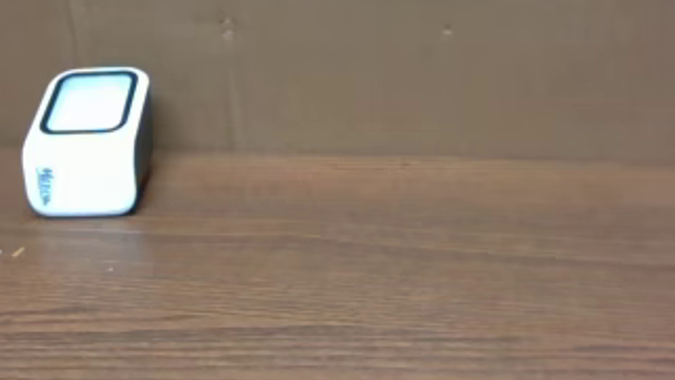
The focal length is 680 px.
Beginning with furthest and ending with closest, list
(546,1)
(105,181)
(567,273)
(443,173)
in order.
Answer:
1. (443,173)
2. (546,1)
3. (105,181)
4. (567,273)

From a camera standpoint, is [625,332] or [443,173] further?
[443,173]

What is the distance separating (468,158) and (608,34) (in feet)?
0.503

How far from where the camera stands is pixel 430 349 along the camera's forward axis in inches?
15.50

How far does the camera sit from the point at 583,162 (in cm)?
62.1

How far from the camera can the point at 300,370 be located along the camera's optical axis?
376 millimetres

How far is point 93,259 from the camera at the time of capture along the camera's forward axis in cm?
47.9

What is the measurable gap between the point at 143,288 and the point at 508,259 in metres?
0.249

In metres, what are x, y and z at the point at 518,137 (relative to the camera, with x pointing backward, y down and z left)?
(-0.618, -0.047, -0.160)

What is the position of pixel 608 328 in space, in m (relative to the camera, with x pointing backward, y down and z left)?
(-0.411, 0.081, -0.157)

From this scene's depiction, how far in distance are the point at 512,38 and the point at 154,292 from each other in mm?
357

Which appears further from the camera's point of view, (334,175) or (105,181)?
(334,175)

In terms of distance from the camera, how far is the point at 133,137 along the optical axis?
520 millimetres

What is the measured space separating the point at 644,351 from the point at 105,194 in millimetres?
385

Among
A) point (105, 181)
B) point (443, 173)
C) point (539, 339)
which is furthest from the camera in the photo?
point (443, 173)

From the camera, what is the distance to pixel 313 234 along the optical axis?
0.509m

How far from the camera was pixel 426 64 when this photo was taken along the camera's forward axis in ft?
1.960

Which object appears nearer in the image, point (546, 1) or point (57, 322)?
point (57, 322)

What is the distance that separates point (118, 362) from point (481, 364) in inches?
8.03

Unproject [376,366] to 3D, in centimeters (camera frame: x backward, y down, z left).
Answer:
(-38.0, 9.7, -2.1)

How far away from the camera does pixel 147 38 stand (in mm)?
613

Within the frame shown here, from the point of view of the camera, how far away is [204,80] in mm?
626

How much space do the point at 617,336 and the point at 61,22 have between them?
52.7cm
